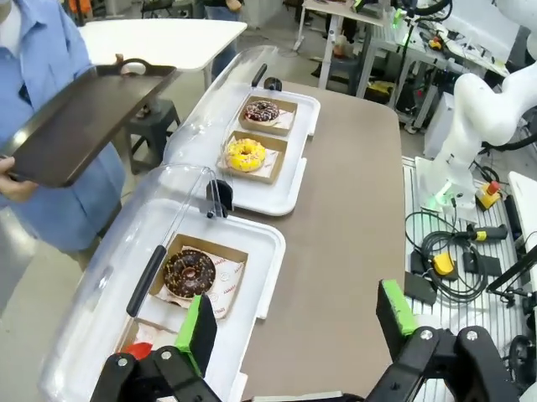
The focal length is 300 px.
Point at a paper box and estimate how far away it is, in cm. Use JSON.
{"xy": [228, 260], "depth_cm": 55.4}
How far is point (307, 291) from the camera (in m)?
0.536
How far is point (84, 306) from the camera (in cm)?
32.6
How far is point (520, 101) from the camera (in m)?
0.512
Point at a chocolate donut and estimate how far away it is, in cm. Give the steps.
Position in the image: (189, 271)
Endpoints: (165, 285), (212, 262)
Size in pixels = √((212 − 165)² + (285 − 262)²) = 52 px
True size ≈ 9.2 cm
Depth = focal length × true size / size in pixels = 300 × 9.2 / 52 = 53.1 cm
